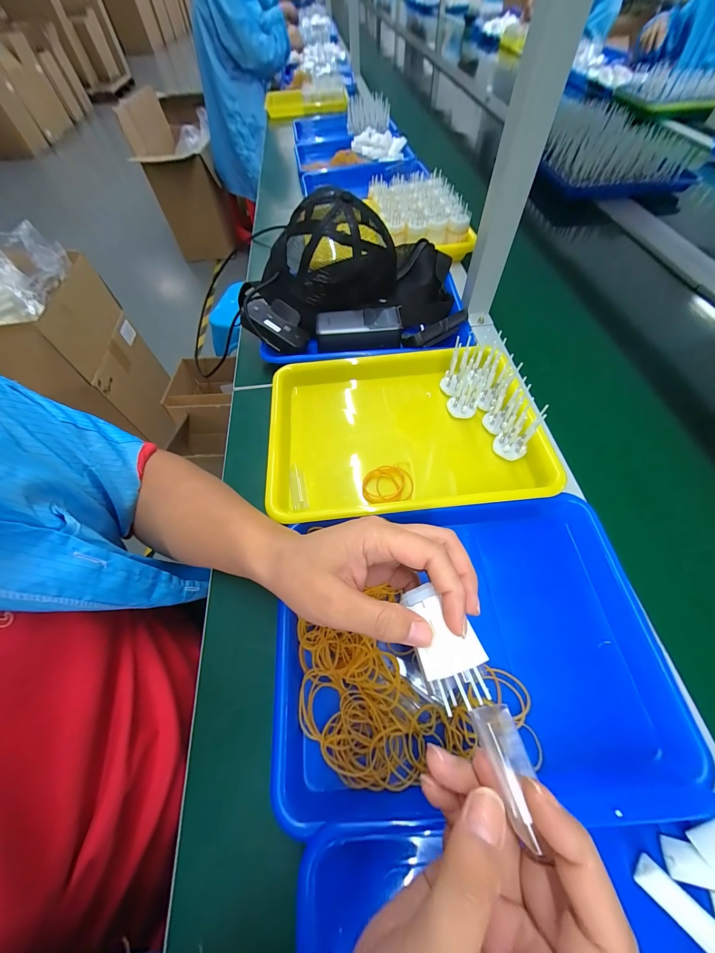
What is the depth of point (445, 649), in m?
0.198
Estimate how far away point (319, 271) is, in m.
0.435
